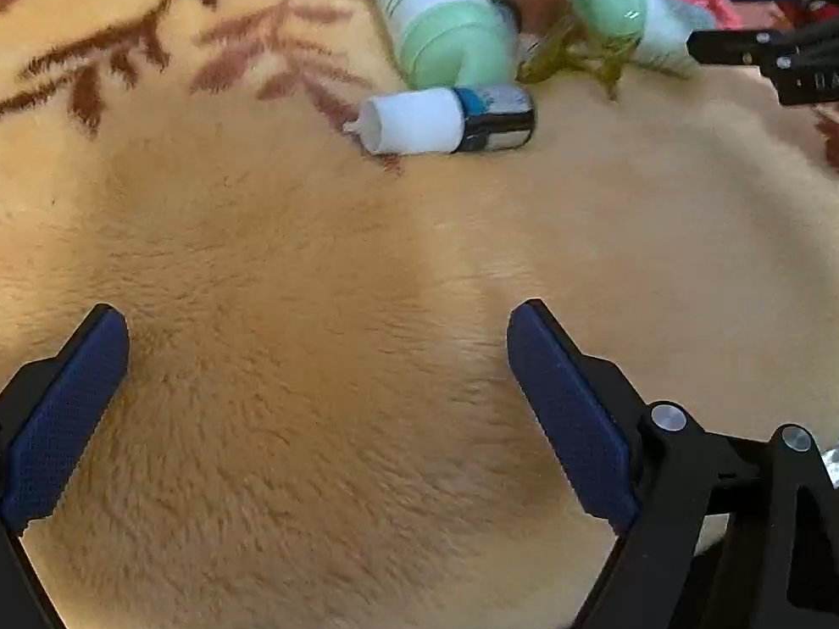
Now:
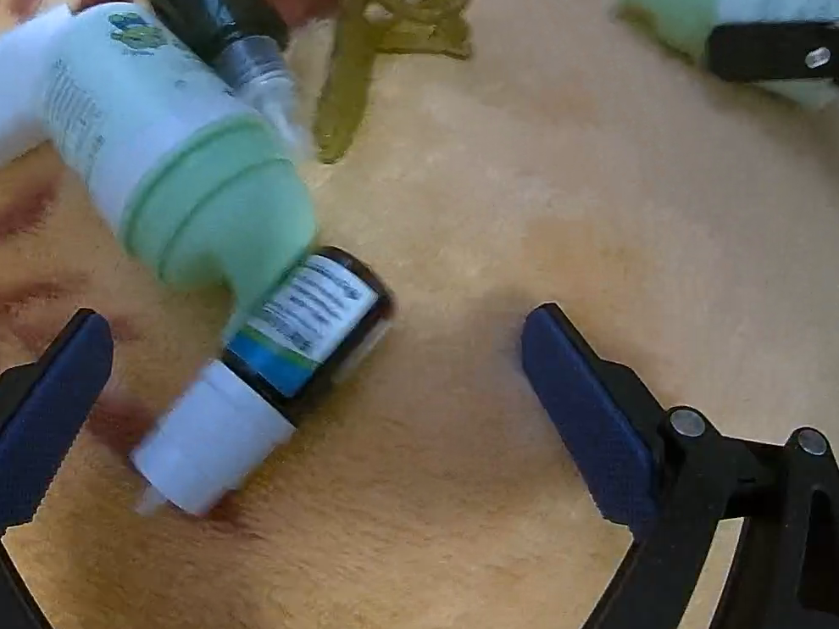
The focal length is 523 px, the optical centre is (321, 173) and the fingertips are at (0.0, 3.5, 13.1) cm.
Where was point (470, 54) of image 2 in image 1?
[616, 98]
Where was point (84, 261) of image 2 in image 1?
[351, 50]
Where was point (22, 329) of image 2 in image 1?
[292, 56]
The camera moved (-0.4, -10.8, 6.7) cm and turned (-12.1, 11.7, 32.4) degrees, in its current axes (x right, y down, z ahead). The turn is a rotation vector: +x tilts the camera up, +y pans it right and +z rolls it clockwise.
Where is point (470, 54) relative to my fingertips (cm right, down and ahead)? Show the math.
Match in image 1: (616, 98)
Lens distortion: too large to triangulate
Estimated depth ~ 16.6 cm
Right of the camera ~ 5.0 cm
Down from the camera ~ -3.9 cm
Offset = (right, down, depth) - fingertips = (5.0, -3.9, 16.6) - (0.0, 3.5, 13.1) = (5.0, -7.4, 3.5) cm
Would the fingertips close on that exact spot? no
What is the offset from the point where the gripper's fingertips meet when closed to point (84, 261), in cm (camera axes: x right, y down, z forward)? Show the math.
Match in image 1: (351, 50)
Lens distortion: significant, but it mostly cancels in the depth
Corrected for the turn = (351, 50) rotated by (12.1, -11.7, -32.4) degrees = (136, -39)
Parallax in y = -39 - 261 = -300 px
Pixels from centre = -39 - 173 = -212 px
Depth = (focal length * move down - pixels from centre * move ahead) / parallax = (523 * (-10.8) - (-212) * 6.7) / (-300) = (-5648.4 - (-1420.4)) / (-300) = -4228 / (-300) = 14.1 cm
Right of the camera ~ -7.0 cm
Down from the camera ~ 2.6 cm
Offset = (right, down, depth) - fingertips = (-7.0, 2.6, 14.1) - (0.0, 3.5, 13.1) = (-7.0, -0.9, 1.0) cm
Would the fingertips close on that exact spot? no
